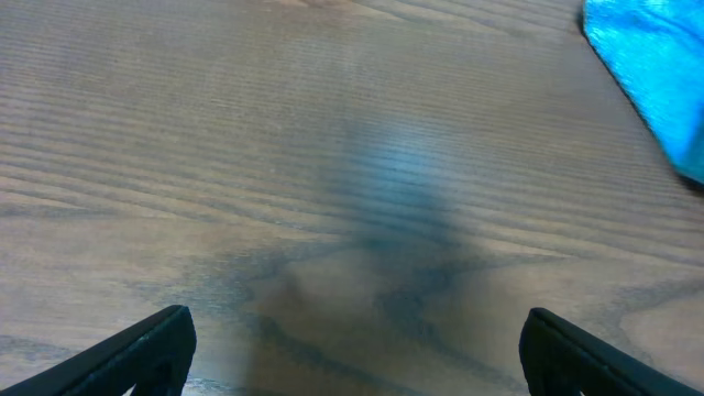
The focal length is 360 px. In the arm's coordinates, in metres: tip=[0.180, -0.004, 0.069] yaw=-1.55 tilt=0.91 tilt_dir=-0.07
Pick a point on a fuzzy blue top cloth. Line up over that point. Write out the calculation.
Fuzzy blue top cloth: pixel (644, 33)
Where the gripper would land: (332, 345)
Gap right in the picture ≈ 0.246 m
Gap up in the picture ≈ 0.240 m
Picture right, in the arm's axes = (cos(yaw), sin(yaw)) = (cos(-1.55), sin(-1.55)) = (0.021, -1.000)
Picture up, in the arm's axes = (-sin(yaw), cos(yaw)) = (1.000, 0.021)
Move = gap right * picture right + gap up * picture up = 0.246 * (0.021, -1.000) + 0.240 * (1.000, 0.021) = (0.245, -0.241) m
New position = tip + move = (0.180, -0.004) + (0.245, -0.241) = (0.425, -0.245) m
Distance to move = sqrt(0.245^2 + (-0.241)^2) = 0.344 m
Lined up already (within 0.02 m)? 0.344 >= 0.02, so no
